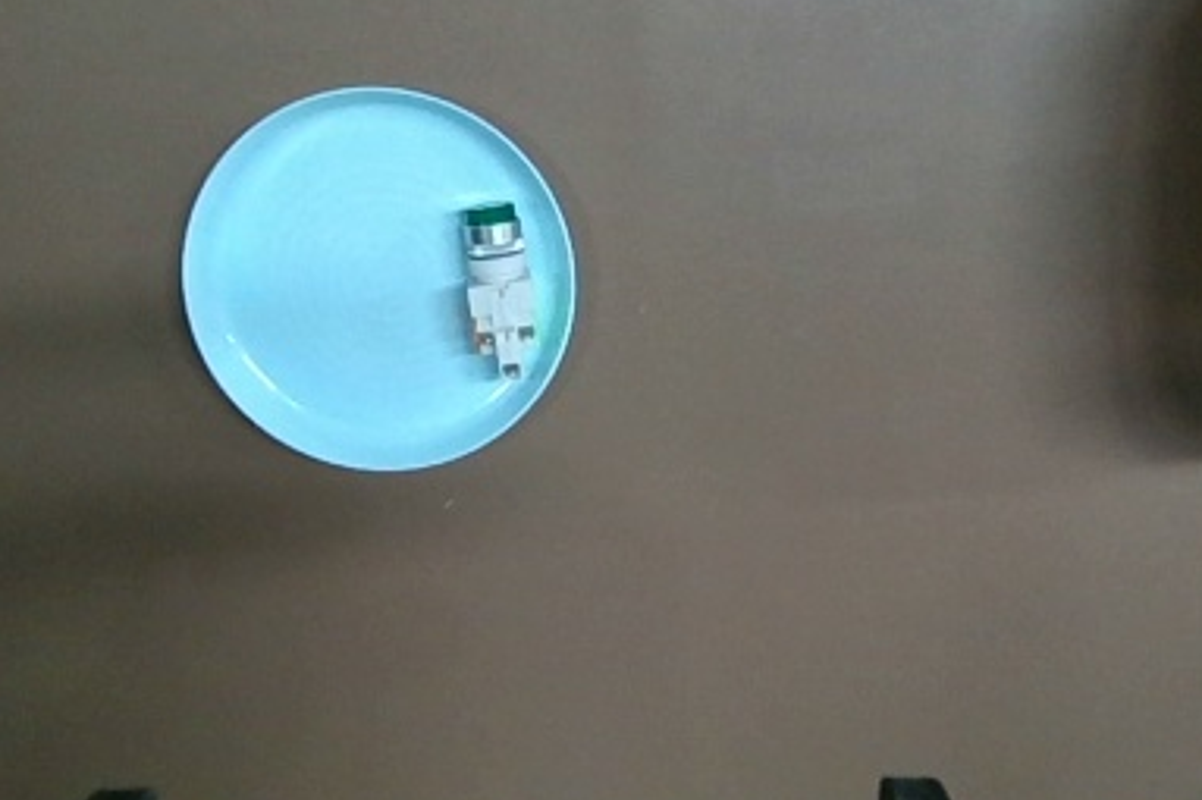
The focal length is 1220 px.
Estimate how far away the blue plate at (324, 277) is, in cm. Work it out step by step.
Actual span ≈ 18.4 cm
Opposite edges: (183, 279), (572, 279)
Span in pixels = 572 - 183 = 389 px
Depth = focal length × actual span / span in pixels = 1220 × 18.4 / 389 = 57.7 cm
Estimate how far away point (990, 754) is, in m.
0.666
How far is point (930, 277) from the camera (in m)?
0.600
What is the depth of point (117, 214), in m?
0.578
